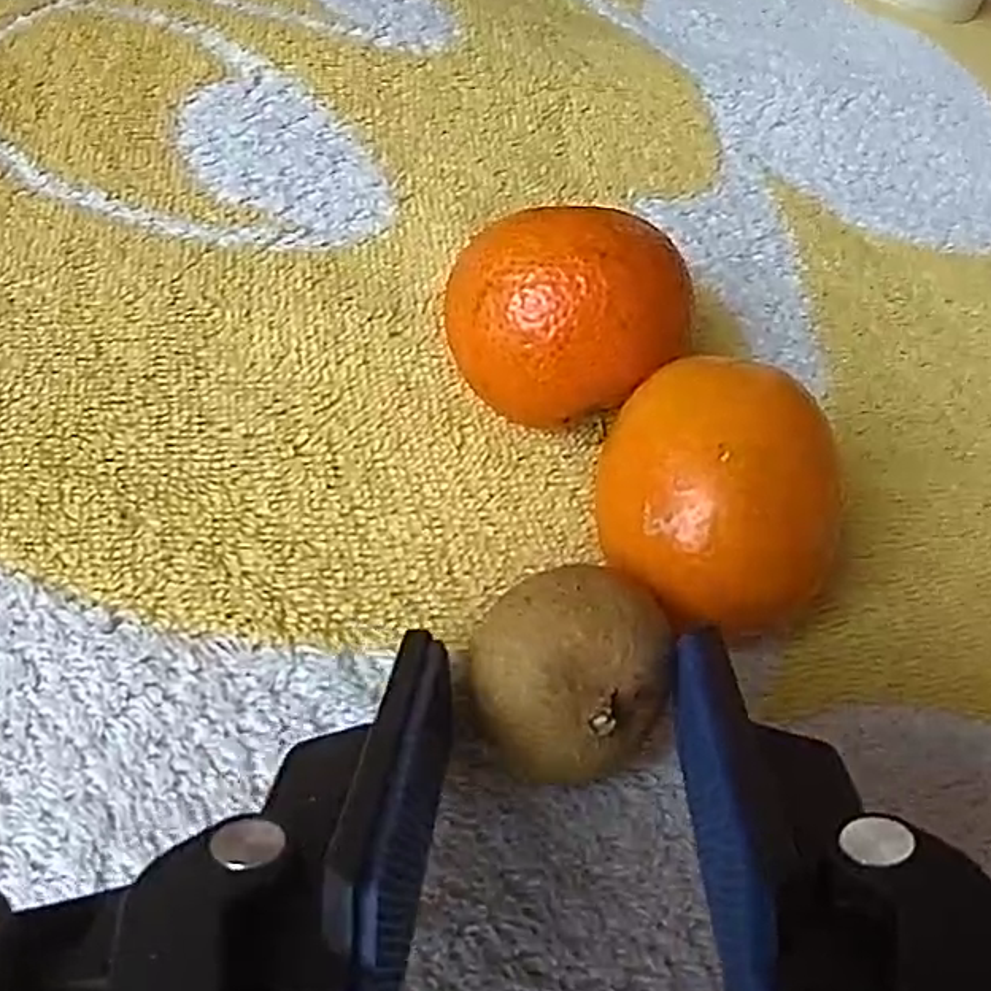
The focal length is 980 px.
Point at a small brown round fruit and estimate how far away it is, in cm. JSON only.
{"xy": [572, 691], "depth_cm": 11.3}
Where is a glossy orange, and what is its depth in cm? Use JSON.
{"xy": [718, 493], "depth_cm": 12.8}
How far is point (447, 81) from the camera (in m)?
0.217
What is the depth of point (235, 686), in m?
0.121
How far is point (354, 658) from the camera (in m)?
0.129
